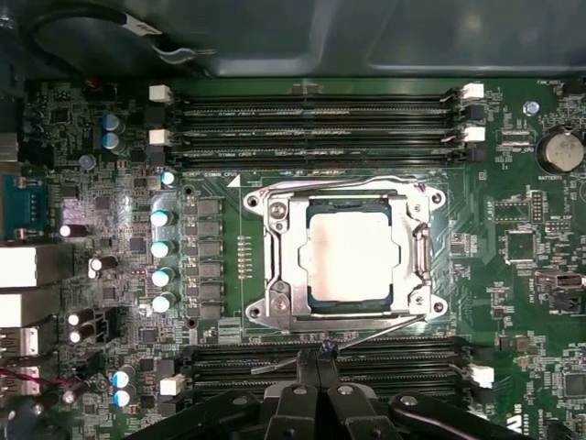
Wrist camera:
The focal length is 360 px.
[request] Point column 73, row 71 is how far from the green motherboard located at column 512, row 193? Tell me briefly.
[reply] Somewhere around 22.1 centimetres.
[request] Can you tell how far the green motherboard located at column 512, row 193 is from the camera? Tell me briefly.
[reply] Around 19.1 centimetres.
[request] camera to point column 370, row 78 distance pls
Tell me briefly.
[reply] It's 18.7 centimetres away.
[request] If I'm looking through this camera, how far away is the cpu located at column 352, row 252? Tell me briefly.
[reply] 17.9 centimetres.
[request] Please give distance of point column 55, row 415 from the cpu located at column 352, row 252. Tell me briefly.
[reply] My estimate is 17.1 centimetres.
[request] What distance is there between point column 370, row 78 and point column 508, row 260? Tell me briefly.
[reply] About 12.0 centimetres.
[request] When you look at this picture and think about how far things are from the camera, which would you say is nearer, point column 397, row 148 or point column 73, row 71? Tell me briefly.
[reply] Point column 73, row 71.
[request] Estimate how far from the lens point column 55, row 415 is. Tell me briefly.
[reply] Roughly 18.1 centimetres from the viewpoint.
